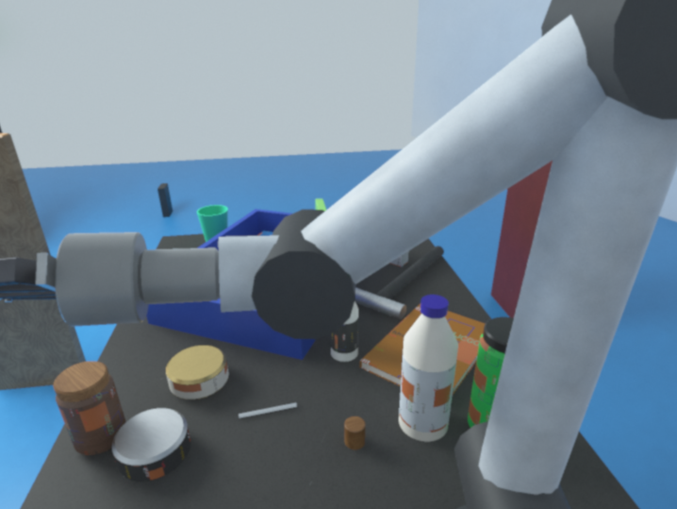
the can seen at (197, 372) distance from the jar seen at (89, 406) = 0.146 m
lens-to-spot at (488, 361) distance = 0.513 m
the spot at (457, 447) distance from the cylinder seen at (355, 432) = 0.163 m
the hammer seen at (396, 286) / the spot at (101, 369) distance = 0.516 m
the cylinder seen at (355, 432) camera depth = 0.537 m
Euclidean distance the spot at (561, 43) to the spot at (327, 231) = 0.173 m
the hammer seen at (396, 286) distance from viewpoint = 0.860 m
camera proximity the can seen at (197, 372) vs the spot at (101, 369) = the spot at (101, 369)
